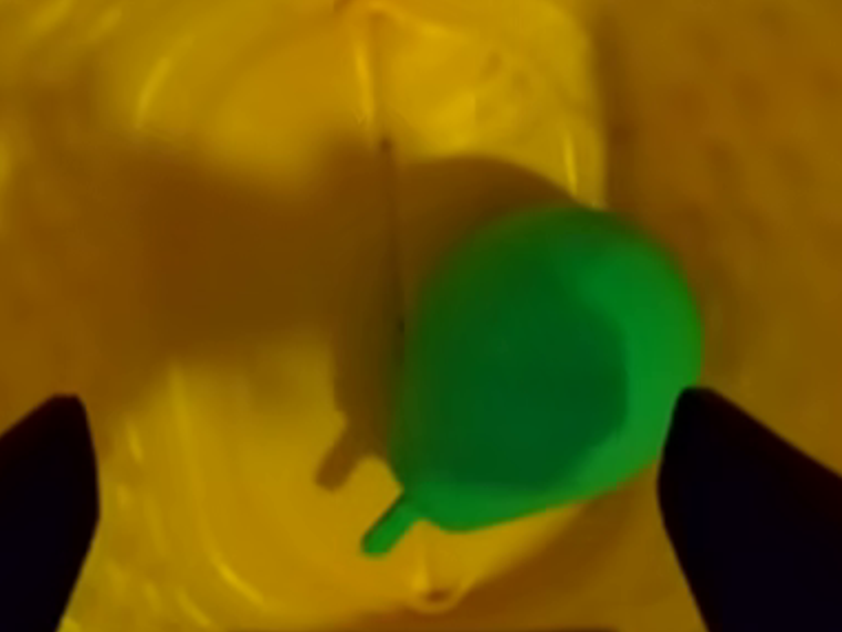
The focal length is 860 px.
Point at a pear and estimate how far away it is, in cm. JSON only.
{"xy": [544, 365], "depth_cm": 18.2}
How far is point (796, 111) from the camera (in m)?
0.159
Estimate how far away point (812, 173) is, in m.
0.161
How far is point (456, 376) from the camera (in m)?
0.187
